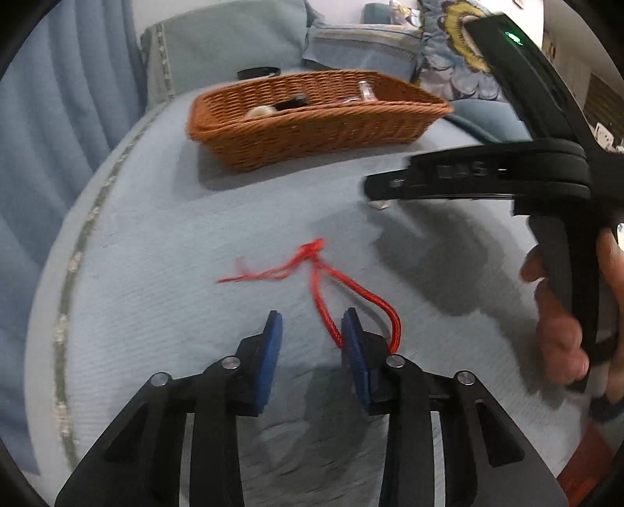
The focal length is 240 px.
what is distance of point (118,167) to the camera
=> 29.3 centimetres
Point (385,258) is how far from the camera?
=> 15.2 centimetres
Checking: how far is point (131,221) from my camera right now?
=> 19.2 centimetres
Depth of point (483,133) from the viewer?
=> 31.5 centimetres
Say the depth of point (384,211).
=> 17.8 centimetres
I want to know how far point (483,133) is from point (384,211).
=> 35.5 centimetres
What's the range from the camera to point (205,135)?
=> 15.6 centimetres
In this photo, does point (327,195) lie less than 10 centimetres from the point the shot was taken from?
=> no
